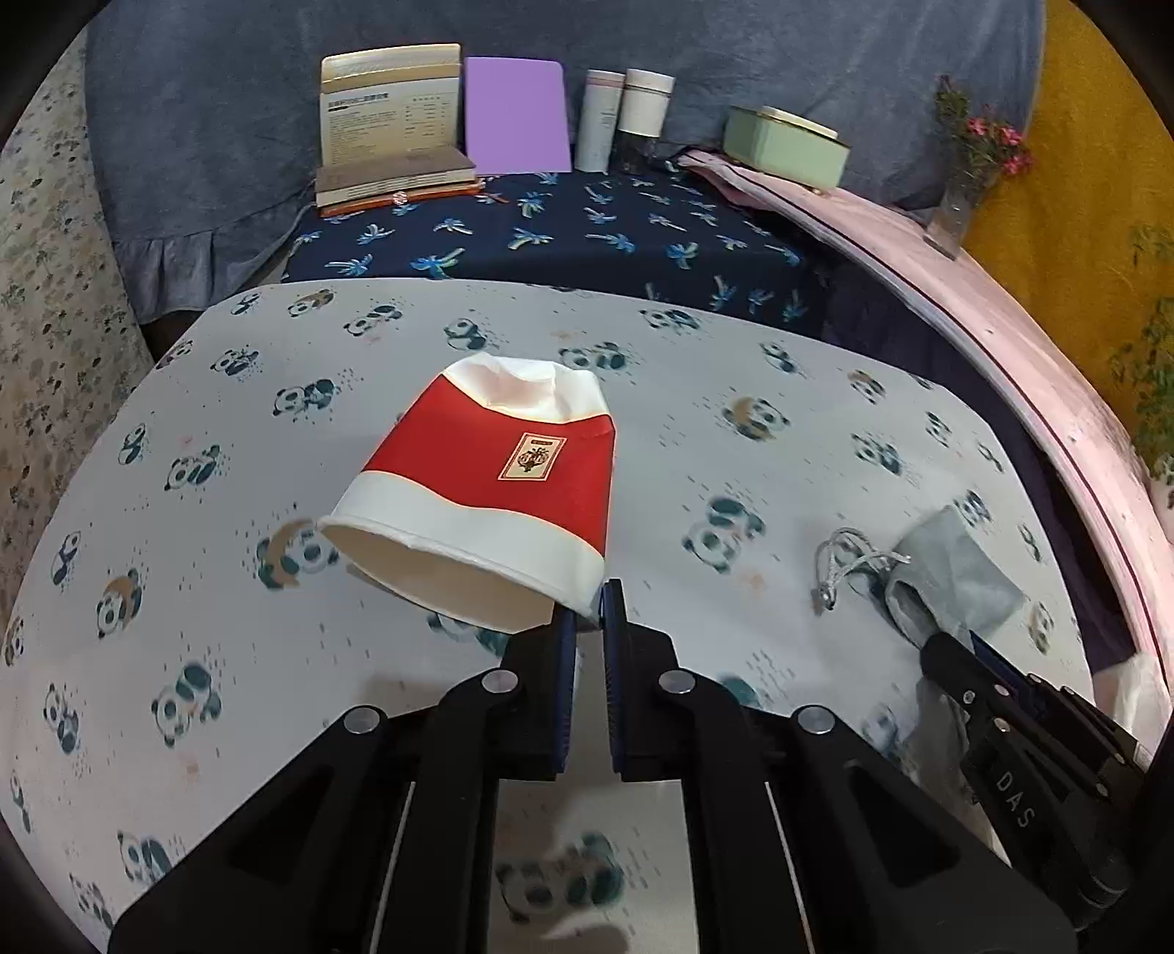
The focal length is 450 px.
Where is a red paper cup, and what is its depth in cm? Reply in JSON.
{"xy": [488, 488], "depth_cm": 11.5}
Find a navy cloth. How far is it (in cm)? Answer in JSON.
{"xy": [558, 227], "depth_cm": 42.9}
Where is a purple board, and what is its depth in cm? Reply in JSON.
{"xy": [516, 113], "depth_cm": 52.0}
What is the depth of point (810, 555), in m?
0.169
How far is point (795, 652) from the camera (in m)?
0.142
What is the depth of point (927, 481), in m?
0.211
